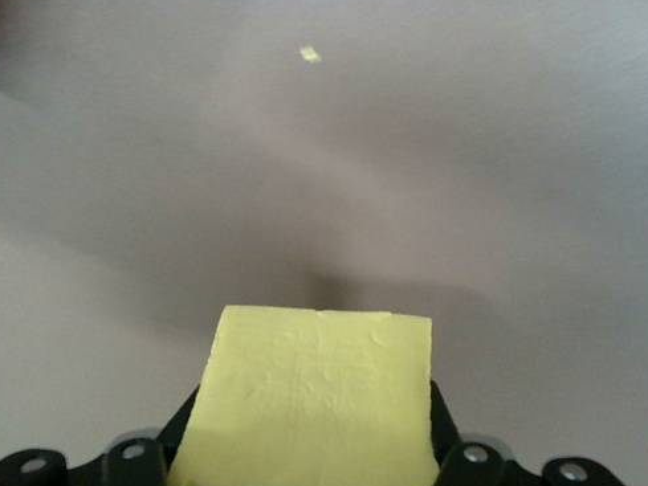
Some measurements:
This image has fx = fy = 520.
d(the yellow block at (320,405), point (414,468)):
26 mm
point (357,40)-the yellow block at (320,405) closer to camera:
The yellow block at (320,405)
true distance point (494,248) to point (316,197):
69 mm
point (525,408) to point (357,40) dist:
171 mm
